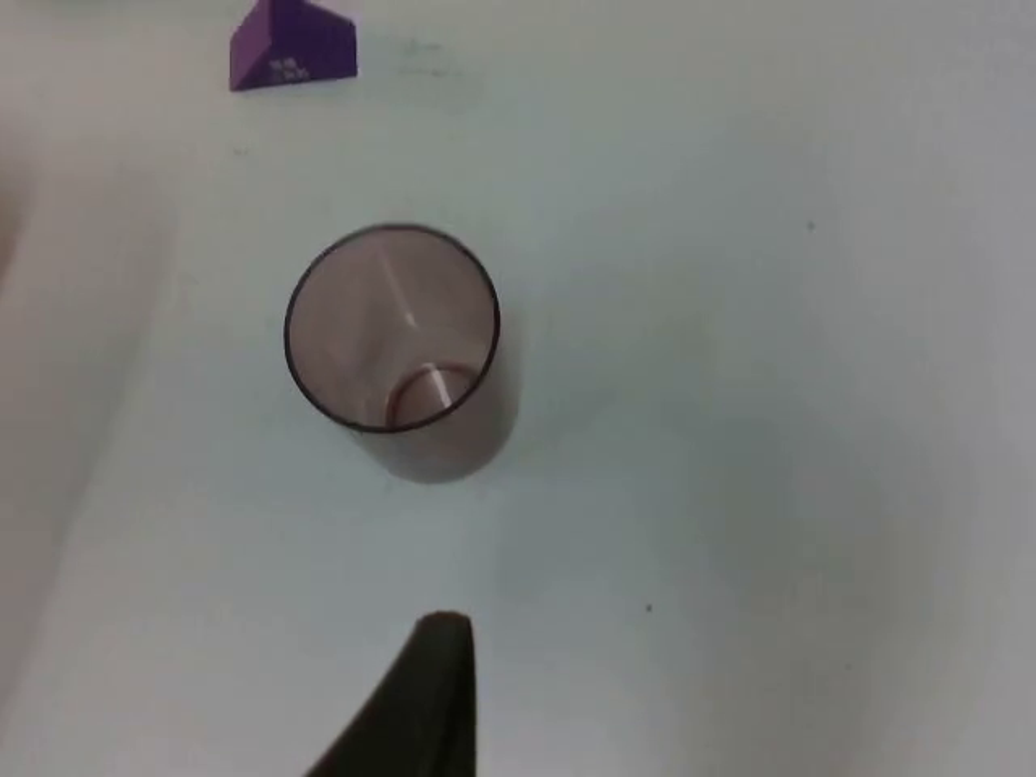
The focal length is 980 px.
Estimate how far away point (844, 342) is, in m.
0.400
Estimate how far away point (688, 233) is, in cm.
42.0
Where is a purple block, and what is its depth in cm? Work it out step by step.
Location: (288, 41)
Opposite edges: (230, 45), (356, 45)
Apparent size = 356 - 230 = 126 px
Actual size ≈ 5.8 cm
Depth = focal length · actual size / apparent size = 980 · 5.8 / 126 = 45.1 cm
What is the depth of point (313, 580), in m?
0.389
